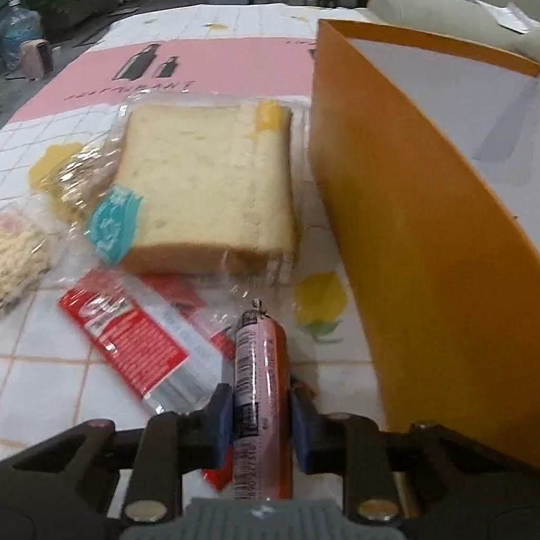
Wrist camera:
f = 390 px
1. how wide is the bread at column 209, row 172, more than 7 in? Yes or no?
No
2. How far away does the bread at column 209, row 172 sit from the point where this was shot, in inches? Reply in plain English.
Looking through the camera, the bread at column 209, row 172 is about 7 in away.
